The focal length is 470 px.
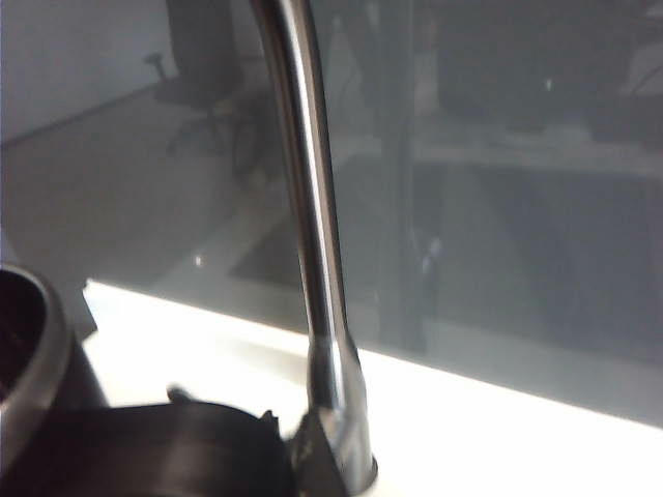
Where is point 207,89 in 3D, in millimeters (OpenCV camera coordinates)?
(-90, -109, 328)

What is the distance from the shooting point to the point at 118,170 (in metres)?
0.406

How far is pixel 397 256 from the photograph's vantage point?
0.334m

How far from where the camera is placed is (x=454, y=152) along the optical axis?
0.280 metres

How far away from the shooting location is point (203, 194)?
1.245 ft

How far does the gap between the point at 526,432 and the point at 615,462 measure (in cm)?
6.0

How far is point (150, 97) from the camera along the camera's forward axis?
1.156 ft

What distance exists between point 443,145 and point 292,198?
100 millimetres

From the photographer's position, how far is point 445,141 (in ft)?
0.912

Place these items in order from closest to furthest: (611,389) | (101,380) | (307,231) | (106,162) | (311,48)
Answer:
1. (311,48)
2. (307,231)
3. (611,389)
4. (106,162)
5. (101,380)

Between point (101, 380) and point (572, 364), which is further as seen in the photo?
point (101, 380)

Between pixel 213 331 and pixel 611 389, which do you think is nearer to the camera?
pixel 611 389

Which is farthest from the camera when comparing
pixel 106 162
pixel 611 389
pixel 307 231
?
pixel 106 162

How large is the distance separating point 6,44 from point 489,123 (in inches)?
15.32

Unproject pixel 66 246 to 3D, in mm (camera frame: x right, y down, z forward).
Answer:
(-284, 0, 498)

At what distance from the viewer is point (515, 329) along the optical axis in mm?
328

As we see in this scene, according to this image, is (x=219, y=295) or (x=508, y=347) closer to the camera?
(x=508, y=347)

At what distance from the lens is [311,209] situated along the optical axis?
0.800ft

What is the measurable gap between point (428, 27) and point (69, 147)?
0.329 meters

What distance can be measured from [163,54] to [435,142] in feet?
0.653

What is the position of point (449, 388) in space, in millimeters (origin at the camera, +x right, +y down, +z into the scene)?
(86, 110, 365)

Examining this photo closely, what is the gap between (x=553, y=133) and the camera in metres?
0.254

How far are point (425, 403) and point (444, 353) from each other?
0.151ft
